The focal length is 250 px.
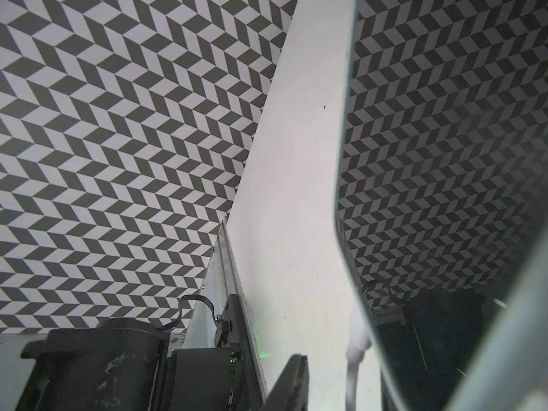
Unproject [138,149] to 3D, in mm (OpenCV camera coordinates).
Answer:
(-205, -81, 441)

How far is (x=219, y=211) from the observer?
1.686 ft

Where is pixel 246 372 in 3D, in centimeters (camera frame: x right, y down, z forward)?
(-2.3, 14.1, 23.0)

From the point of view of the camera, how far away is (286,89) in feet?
1.18

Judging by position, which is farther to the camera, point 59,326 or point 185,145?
point 59,326

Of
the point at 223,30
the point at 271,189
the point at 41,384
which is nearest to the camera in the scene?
the point at 41,384

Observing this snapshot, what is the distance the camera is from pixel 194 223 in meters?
0.51

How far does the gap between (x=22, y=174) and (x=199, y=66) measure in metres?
0.28

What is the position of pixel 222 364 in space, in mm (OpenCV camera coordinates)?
(-46, 137, 239)

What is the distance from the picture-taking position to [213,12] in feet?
1.28

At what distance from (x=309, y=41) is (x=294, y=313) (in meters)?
0.31

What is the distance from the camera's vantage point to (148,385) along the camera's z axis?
0.661 ft

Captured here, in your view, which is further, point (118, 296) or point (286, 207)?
point (118, 296)

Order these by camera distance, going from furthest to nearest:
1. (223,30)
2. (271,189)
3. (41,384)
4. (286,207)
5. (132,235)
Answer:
(132,235)
(223,30)
(271,189)
(286,207)
(41,384)

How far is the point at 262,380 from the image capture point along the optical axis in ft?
0.73

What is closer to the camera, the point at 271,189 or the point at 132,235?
the point at 271,189

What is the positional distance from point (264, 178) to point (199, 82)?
18.6 cm

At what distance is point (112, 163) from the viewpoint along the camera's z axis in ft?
1.45

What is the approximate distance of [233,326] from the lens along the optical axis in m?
0.29

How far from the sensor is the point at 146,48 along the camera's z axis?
0.39 metres

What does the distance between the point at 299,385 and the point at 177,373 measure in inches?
7.04

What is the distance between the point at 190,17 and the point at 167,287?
17.82 inches

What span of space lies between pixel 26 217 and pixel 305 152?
17.30 inches
